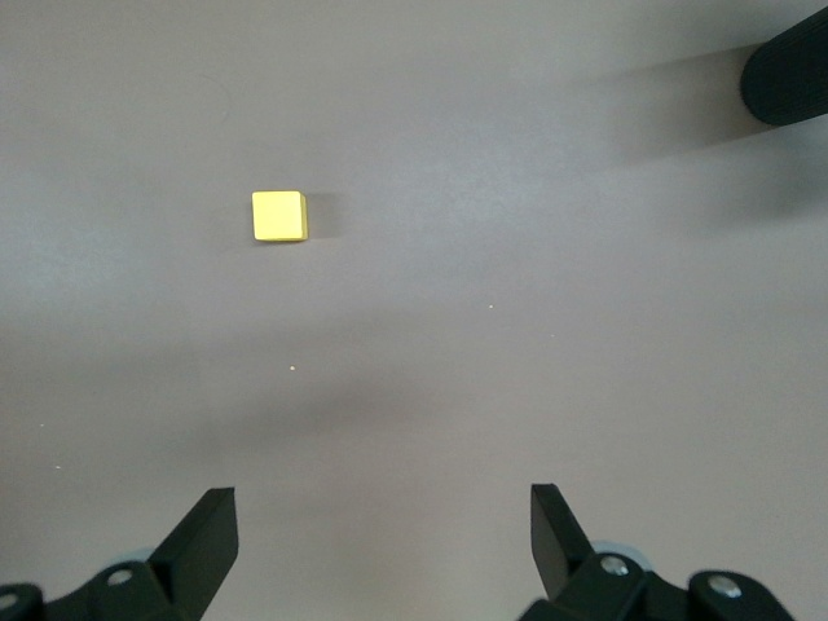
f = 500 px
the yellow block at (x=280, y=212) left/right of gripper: left
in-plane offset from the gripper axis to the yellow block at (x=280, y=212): 12.9 centimeters to the left / 12.2 centimeters up
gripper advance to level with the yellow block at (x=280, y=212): 37.8 centimeters
